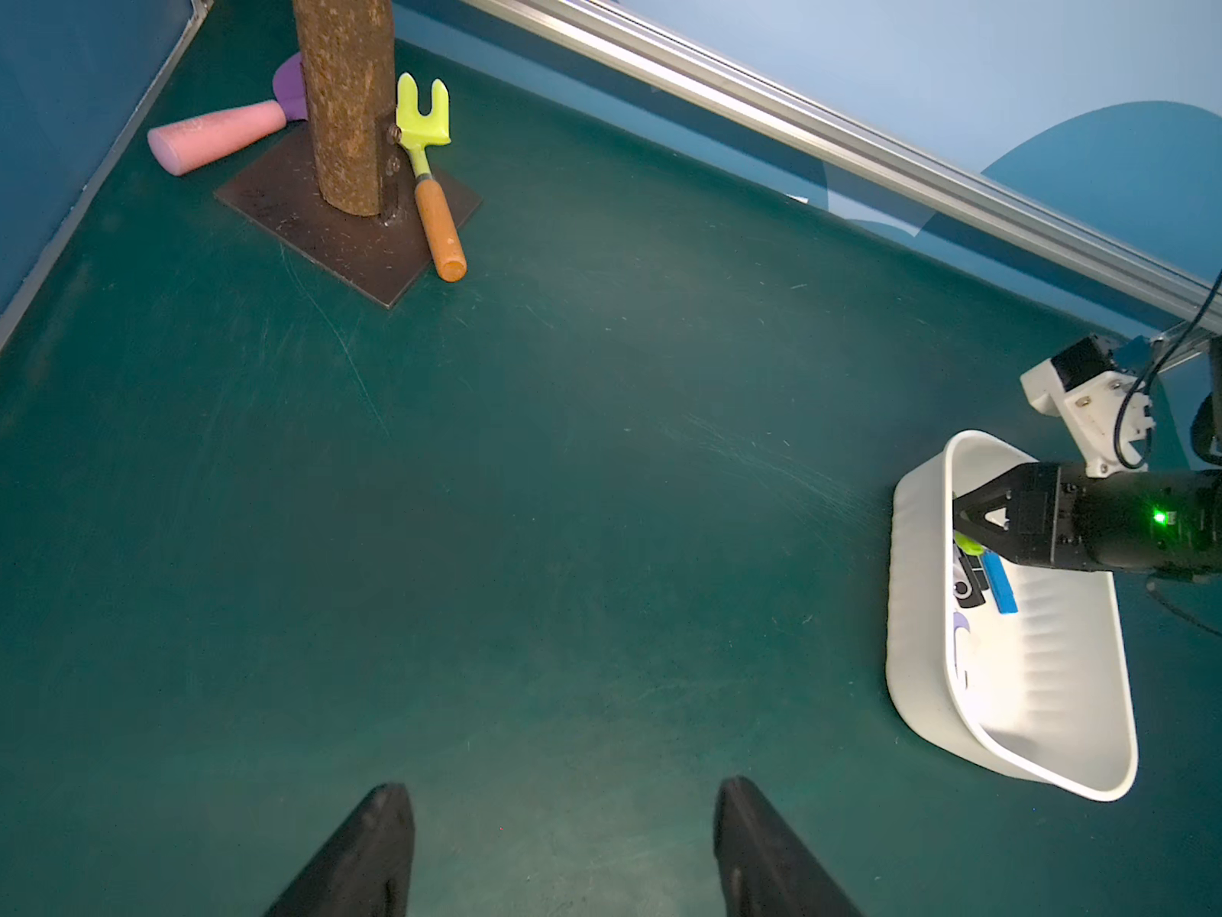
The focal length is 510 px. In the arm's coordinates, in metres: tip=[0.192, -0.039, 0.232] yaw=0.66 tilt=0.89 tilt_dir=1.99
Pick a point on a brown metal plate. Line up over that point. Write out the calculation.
Brown metal plate: at (370, 250)
Spot straight below the gripper: (460, 724)
Gap right in the picture ~ -0.089 m
Gap up in the picture ~ 0.302 m
Picture right, in the arm's axes = (cos(yaw), sin(yaw)) = (cos(0.66), sin(0.66)) = (0.790, 0.613)
Picture up, in the arm's axes = (-sin(yaw), cos(yaw)) = (-0.613, 0.790)
Move = gap right * picture right + gap up * picture up = -0.089 * (0.790, 0.613) + 0.302 * (-0.613, 0.790) = (-0.255, 0.184) m
Goal = tip + move = (0.192, -0.039) + (-0.255, 0.184) = (-0.063, 0.145) m
Length of the move = sqrt((-0.255)**2 + 0.184**2) = 0.314 m
Already lined up (within 0.02 m)? 0.314 >= 0.02, so no
